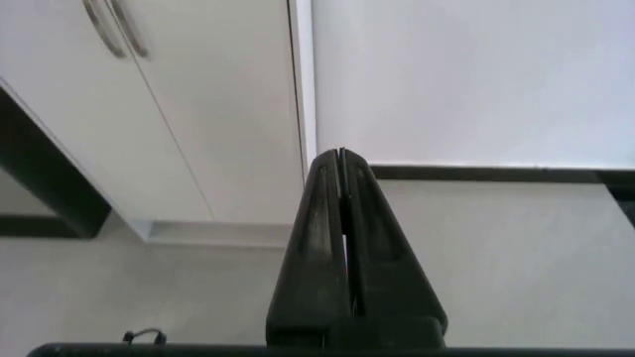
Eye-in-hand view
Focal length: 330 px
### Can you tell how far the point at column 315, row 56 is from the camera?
76.7 cm

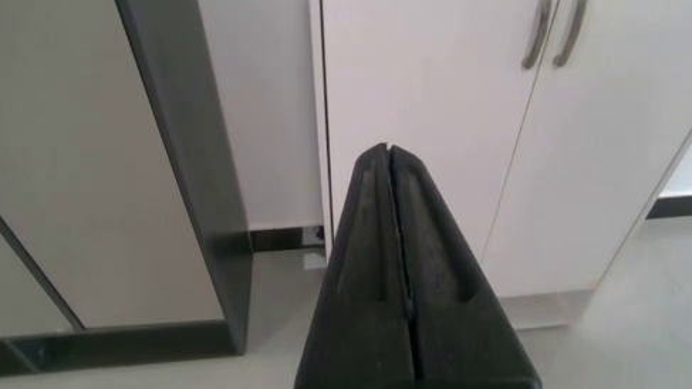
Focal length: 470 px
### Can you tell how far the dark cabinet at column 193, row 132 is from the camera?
60.0 cm

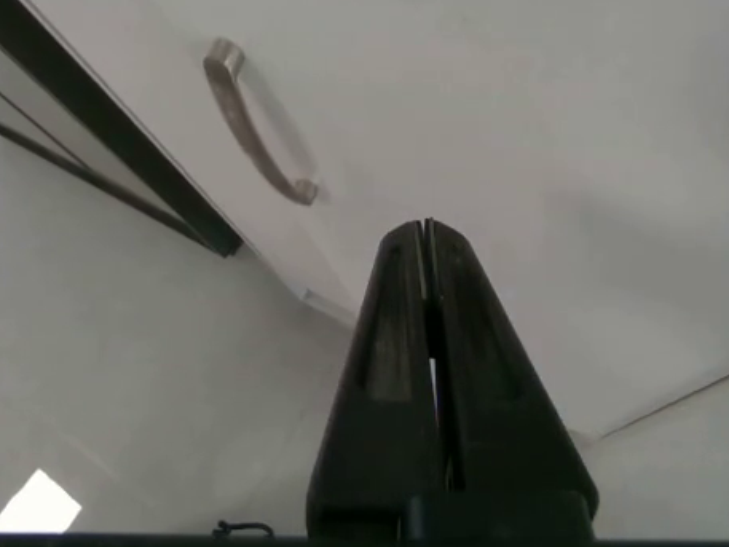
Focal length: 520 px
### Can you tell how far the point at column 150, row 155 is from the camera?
80.2 cm

